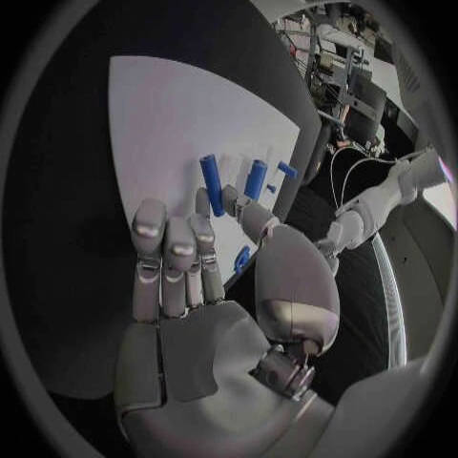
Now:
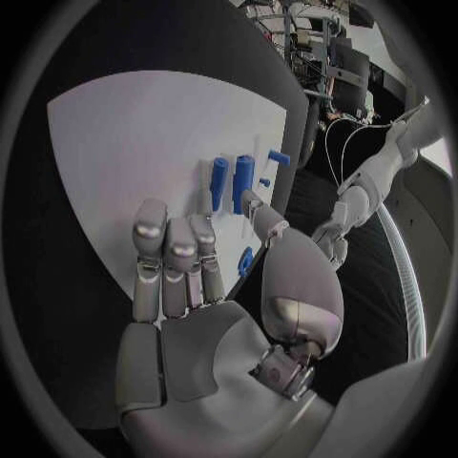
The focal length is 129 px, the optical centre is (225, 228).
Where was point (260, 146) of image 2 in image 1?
[272, 156]
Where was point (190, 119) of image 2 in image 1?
[221, 119]
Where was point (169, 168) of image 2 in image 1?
[198, 155]
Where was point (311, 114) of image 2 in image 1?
[322, 136]
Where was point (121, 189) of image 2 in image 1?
[157, 160]
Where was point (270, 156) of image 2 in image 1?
[279, 167]
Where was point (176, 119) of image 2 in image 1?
[210, 116]
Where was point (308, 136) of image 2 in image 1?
[316, 156]
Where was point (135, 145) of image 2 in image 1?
[175, 127]
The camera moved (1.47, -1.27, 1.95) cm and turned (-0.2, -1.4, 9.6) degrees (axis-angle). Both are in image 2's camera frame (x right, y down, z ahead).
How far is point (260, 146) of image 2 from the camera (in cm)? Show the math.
Match in image 1: (272, 156)
Lens distortion: too large to triangulate
Depth by eye ≈ 20.4 cm
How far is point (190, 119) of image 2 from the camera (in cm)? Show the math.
Match in image 1: (221, 119)
Lens distortion: too large to triangulate
Depth by eye ≈ 9.6 cm
